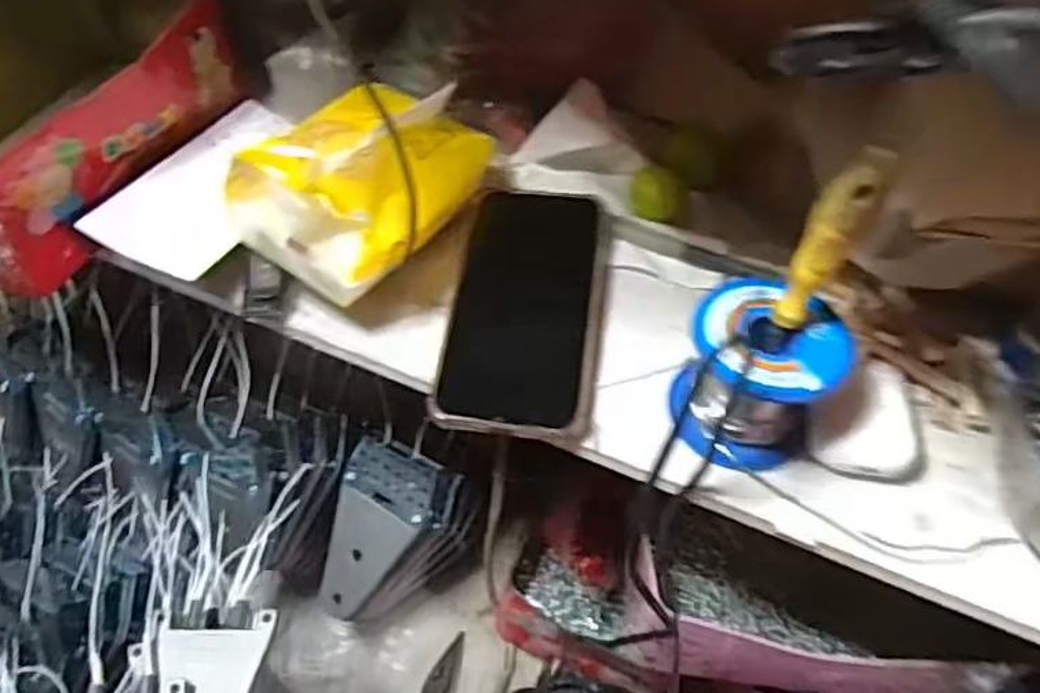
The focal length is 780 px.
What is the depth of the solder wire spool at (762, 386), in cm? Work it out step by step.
Edge pixels: (785, 286), (714, 463)
Real span ~ 8.5 cm
Span in the image = sqrt((785 - 714)**2 + (463 - 286)**2) = 191 px
Distance = focal length * real span / span in the image = 780 * 8.5 / 191 = 34.7 cm
